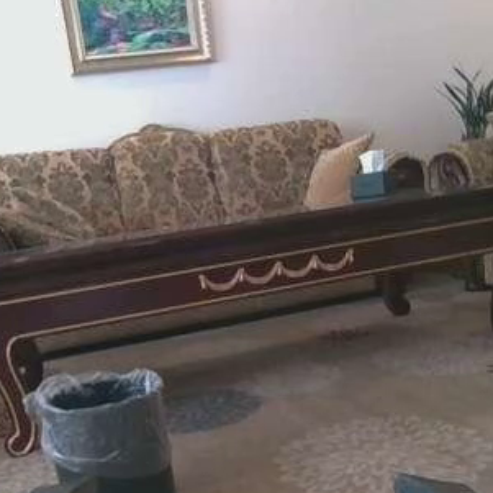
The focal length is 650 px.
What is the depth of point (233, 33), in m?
3.513
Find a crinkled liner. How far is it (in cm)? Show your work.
Pixel: (104, 428)
Endpoints: (40, 431), (165, 420)
Size in the image = sqrt((165 - 40)**2 + (431 - 420)**2) = 125 px
True size ~ 21.4 cm
Depth = focal length * true size / size in the image = 650 * 21.4 / 125 = 111.3 cm
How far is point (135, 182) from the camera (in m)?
3.232
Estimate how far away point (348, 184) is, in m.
3.010
